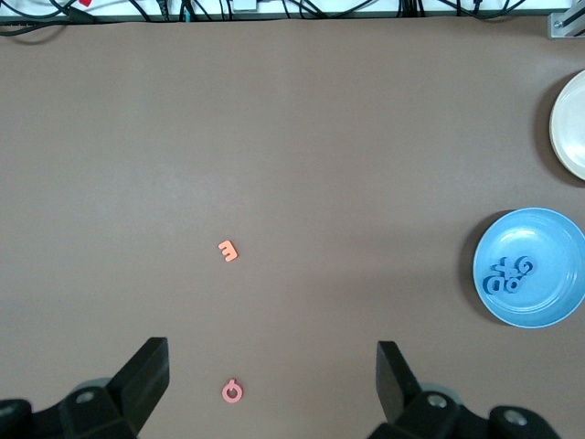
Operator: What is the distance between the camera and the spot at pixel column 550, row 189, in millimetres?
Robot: 602
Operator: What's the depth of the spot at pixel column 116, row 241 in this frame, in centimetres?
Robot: 58.8
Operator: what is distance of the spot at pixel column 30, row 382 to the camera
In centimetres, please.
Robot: 59.0
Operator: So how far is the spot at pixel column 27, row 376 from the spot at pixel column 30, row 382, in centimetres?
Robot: 1.2
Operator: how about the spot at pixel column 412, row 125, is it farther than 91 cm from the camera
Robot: no
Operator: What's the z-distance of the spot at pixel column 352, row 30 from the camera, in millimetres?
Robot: 590
